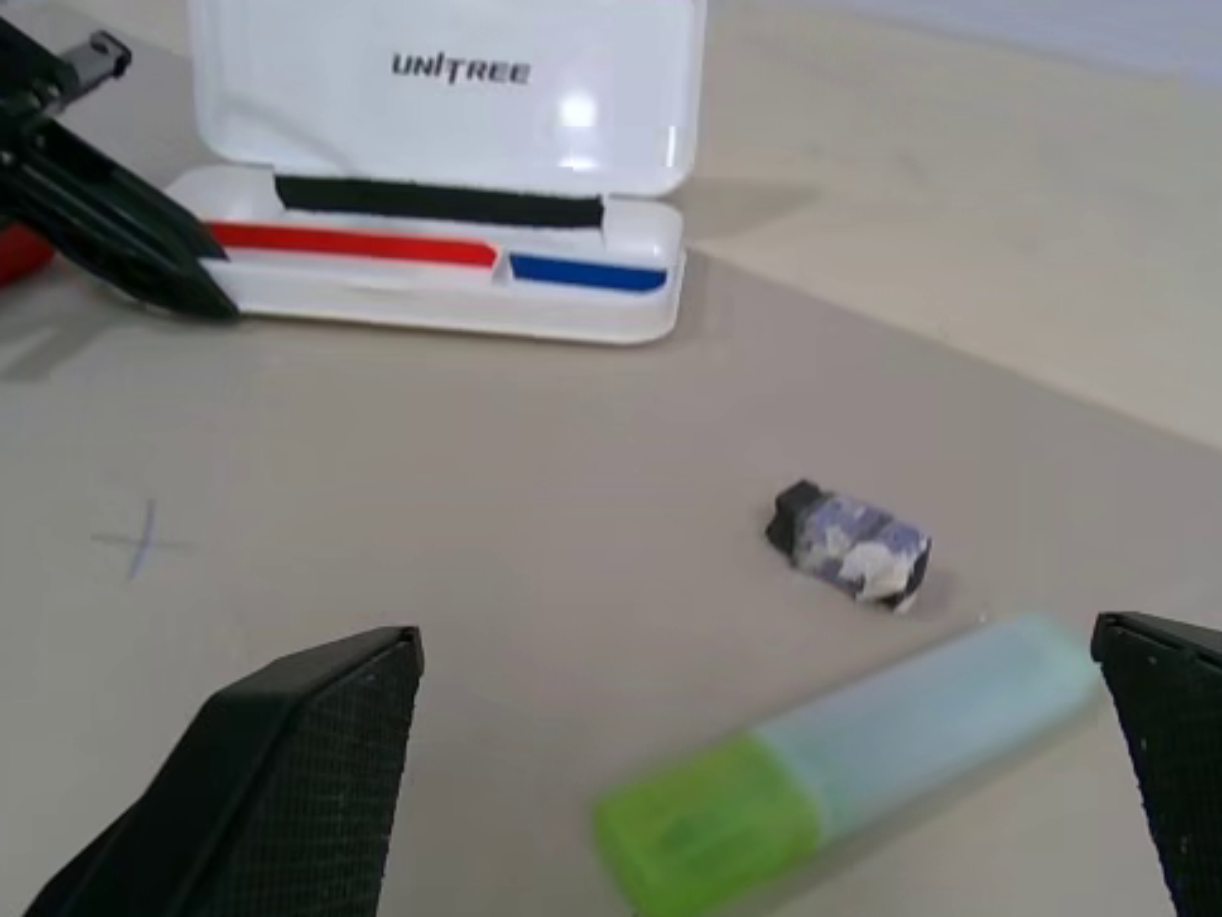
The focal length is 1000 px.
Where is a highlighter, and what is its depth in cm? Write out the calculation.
Pixel: (847, 761)
Opposite edges: (816, 698), (878, 822)
Apparent size = √((878 − 816)² + (822 − 698)²) = 139 px
Physical size ≈ 2.8 cm
Distance from the camera = focal length × physical size ÷ apparent size = 1000 × 2.8 ÷ 139 = 20.1 cm
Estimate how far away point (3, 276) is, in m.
0.318
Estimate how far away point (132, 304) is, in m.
0.334
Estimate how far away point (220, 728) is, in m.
0.072
